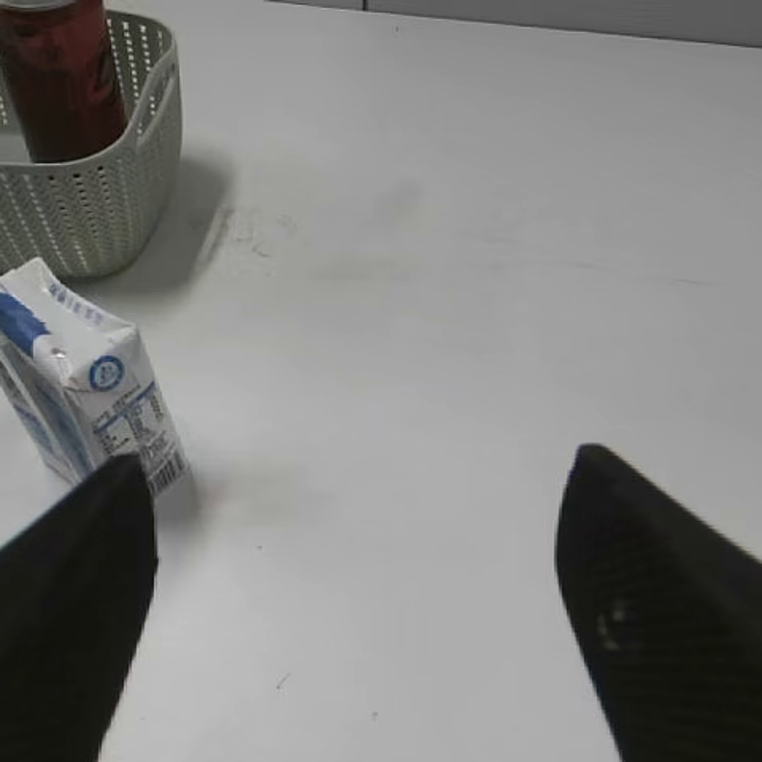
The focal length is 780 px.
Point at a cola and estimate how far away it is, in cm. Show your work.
Pixel: (56, 81)
Edges: (7, 85), (115, 63)
Size in the image = √((115 - 7)² + (85 - 63)²) = 110 px
Actual size ≈ 5.3 cm
Depth = focal length · actual size / size in the image = 780 · 5.3 / 110 = 37.6 cm
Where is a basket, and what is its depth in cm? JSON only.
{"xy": [50, 215], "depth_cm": 39.2}
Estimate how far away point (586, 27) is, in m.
0.64
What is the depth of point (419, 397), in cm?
38.4
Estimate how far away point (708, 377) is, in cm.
39.4
